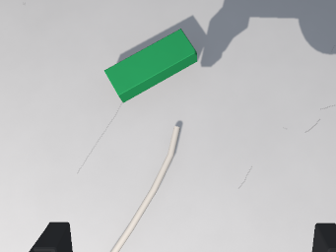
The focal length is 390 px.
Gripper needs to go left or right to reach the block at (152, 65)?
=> Left.
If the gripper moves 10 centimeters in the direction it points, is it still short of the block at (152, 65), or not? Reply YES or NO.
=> YES.
